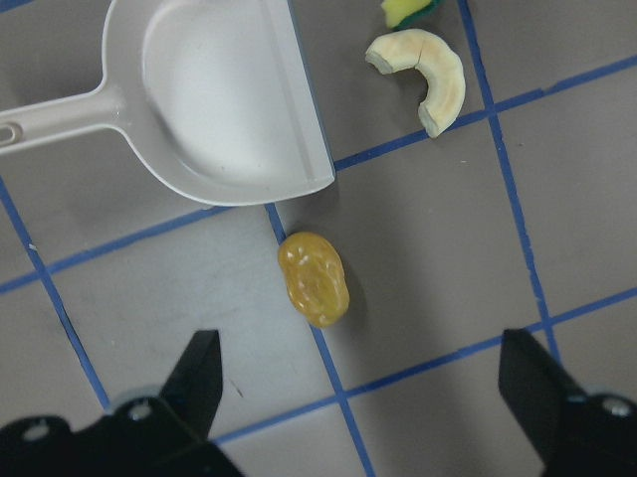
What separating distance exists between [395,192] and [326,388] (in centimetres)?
21.9

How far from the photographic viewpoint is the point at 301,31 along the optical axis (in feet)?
1.51

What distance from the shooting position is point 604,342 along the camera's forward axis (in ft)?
1.63

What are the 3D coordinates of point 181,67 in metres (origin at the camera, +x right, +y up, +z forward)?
(-0.135, 0.163, 0.440)

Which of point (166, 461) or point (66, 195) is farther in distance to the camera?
point (66, 195)

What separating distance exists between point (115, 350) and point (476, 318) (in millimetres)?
378

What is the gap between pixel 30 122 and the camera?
0.42 meters

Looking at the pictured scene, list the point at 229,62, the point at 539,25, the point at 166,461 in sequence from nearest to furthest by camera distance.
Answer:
the point at 166,461
the point at 229,62
the point at 539,25

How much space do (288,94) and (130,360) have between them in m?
0.32

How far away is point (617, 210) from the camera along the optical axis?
486 millimetres

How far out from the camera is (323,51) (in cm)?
46.2

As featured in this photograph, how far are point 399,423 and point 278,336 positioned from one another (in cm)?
16.2

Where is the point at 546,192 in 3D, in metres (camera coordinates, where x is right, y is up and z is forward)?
(0.234, 0.047, 0.482)

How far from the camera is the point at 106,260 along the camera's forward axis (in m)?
0.47

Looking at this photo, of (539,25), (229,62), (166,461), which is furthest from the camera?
(539,25)

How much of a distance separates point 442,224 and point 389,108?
0.13m

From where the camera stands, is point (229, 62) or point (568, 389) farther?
point (229, 62)

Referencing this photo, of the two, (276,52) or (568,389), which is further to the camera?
(276,52)

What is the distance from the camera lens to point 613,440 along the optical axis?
9.0 cm

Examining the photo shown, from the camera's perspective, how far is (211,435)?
487 millimetres

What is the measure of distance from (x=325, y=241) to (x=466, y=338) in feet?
0.60

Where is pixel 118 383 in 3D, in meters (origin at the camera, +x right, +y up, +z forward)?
(-0.212, -0.152, 0.478)

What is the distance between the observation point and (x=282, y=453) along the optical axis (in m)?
0.49
